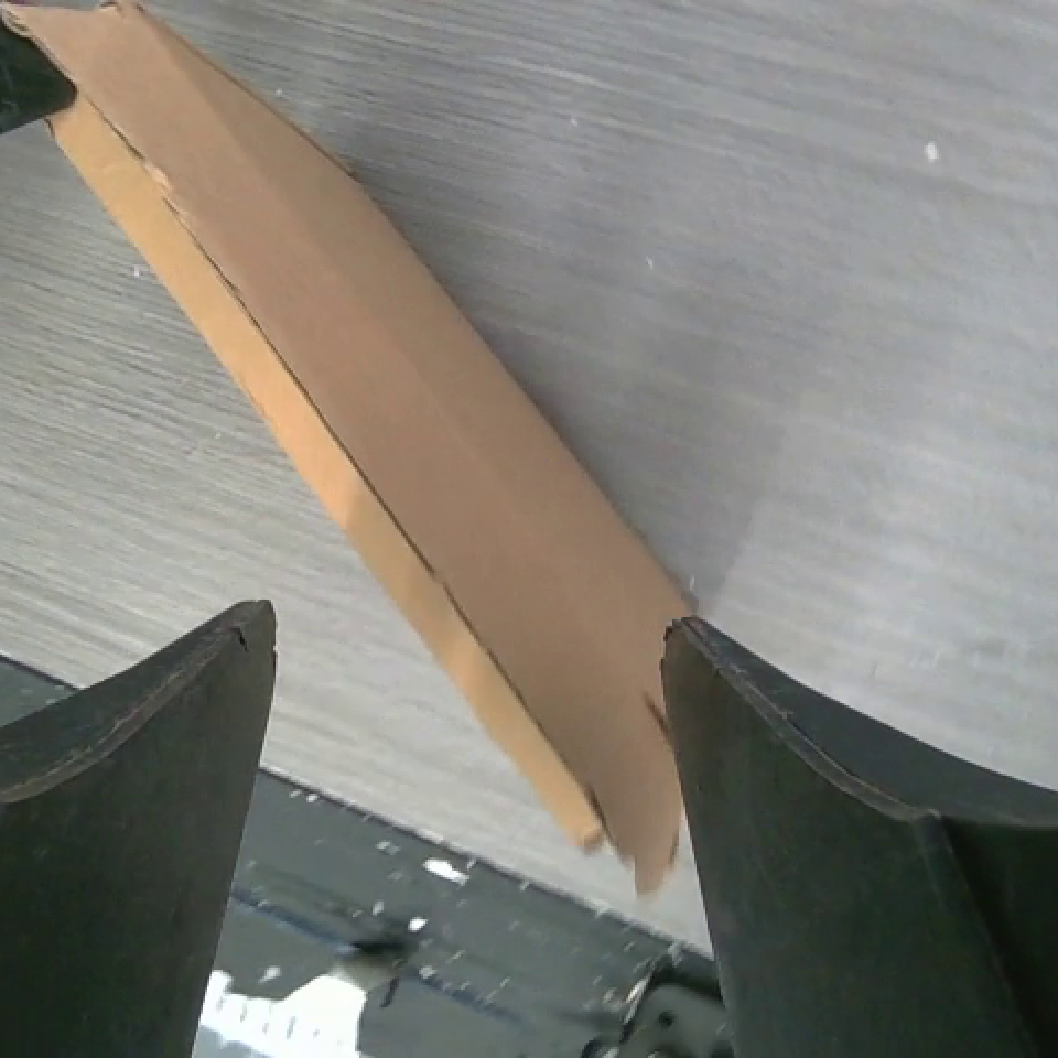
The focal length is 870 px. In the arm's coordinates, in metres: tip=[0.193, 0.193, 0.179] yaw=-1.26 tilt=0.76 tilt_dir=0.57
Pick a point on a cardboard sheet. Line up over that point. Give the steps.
Cardboard sheet: at (466, 505)
Spot straight below the gripper: (479, 618)
Gap right in the picture ≈ -0.005 m
Gap up in the picture ≈ 0.020 m
Picture right, in the arm's axes = (cos(yaw), sin(yaw)) = (cos(-1.26), sin(-1.26)) = (0.306, -0.952)
Picture up, in the arm's axes = (-sin(yaw), cos(yaw)) = (0.952, 0.306)
Move = gap right × picture right + gap up × picture up = -0.005 × (0.306, -0.952) + 0.020 × (0.952, 0.306) = (0.018, 0.011) m
Target = tip + move = (0.193, 0.193) + (0.018, 0.011) = (0.211, 0.204) m
Length of the move = √(0.018² + 0.011²) = 0.021 m
Lined up before the move (within 0.02 m)? 0.021 ≥ 0.02, so no
